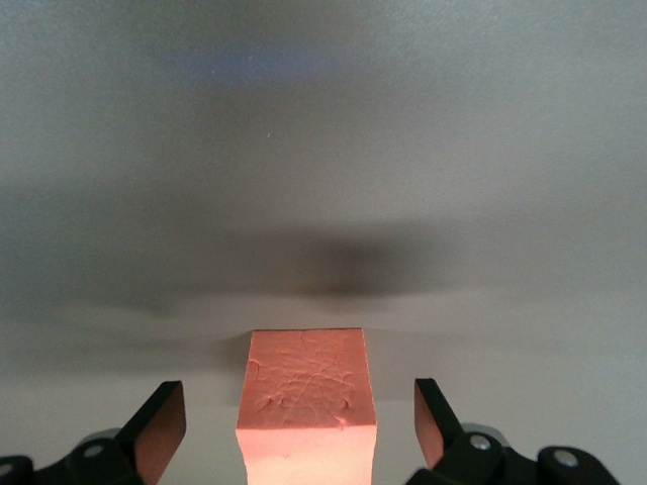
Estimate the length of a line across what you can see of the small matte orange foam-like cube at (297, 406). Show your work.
True size ≈ 6.2 cm
Edges: (240, 406), (373, 406)
Size in pixels = 373 - 240 = 133 px
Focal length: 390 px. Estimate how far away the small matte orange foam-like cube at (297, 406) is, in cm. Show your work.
Depth = focal length · true size / size in pixels = 390 · 6.2 / 133 = 18.2 cm
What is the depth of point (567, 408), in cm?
26.4
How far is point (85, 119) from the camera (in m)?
0.16
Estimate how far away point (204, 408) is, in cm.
25.8
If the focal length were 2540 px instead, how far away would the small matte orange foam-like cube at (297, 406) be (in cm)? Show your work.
Depth = focal length · true size / size in pixels = 2540 · 6.2 / 133 = 118.4 cm
